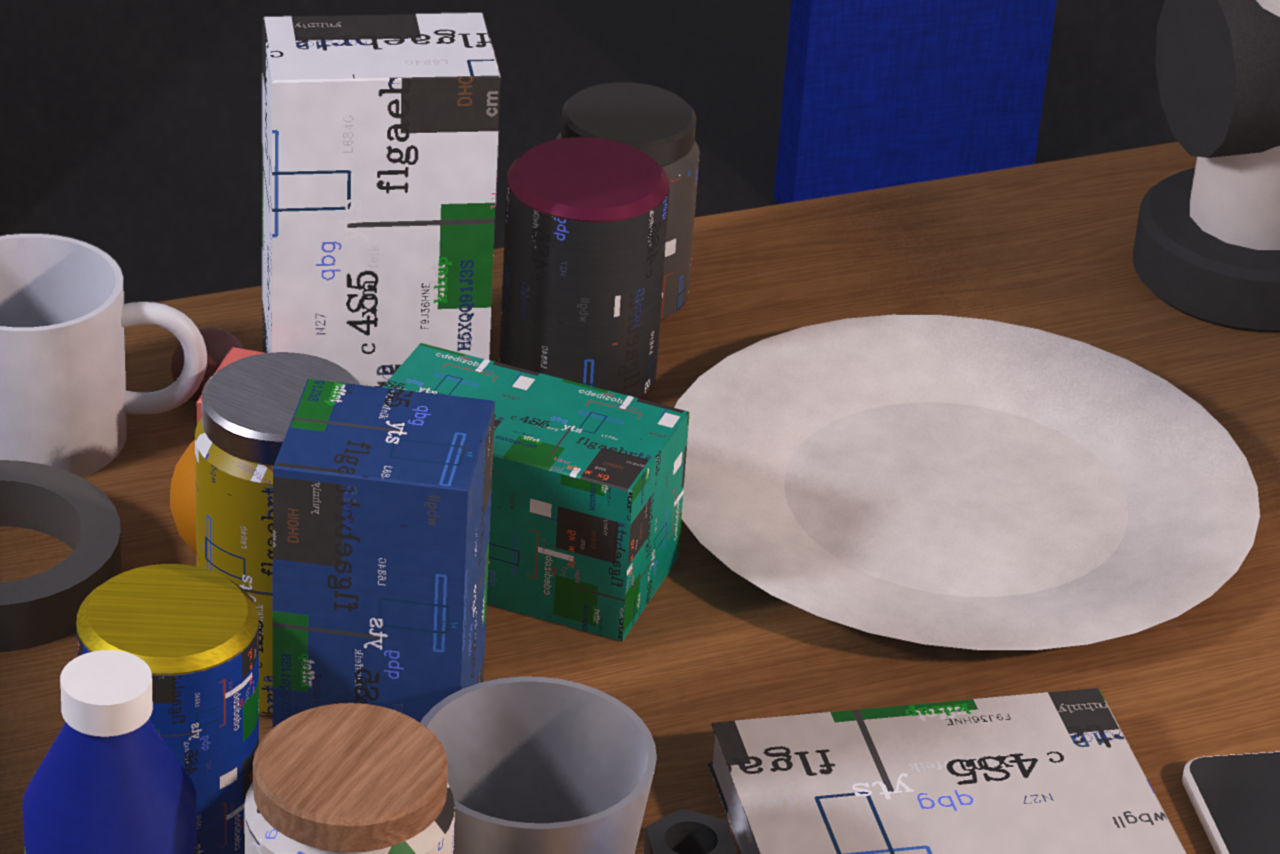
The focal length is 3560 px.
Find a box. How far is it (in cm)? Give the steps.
Position in the image: (378, 187)
Edge pixels: (262, 200), (494, 200)
Span in the image = 494 - 262 = 232 px
Actual span ≈ 10.2 cm
Distance = focal length · actual span / span in the image = 3560 · 10.2 / 232 = 156.5 cm
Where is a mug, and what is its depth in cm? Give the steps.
Position in the image: (78, 358)
Edge pixels: (103, 252), (103, 466)
Span in the image = 466 - 252 = 214 px
Actual span ≈ 9.5 cm
Distance = focal length · actual span / span in the image = 3560 · 9.5 / 214 = 158.0 cm
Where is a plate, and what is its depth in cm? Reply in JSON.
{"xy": [963, 482], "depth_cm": 161.2}
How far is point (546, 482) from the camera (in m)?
1.473
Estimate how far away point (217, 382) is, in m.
1.398
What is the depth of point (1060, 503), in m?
1.602
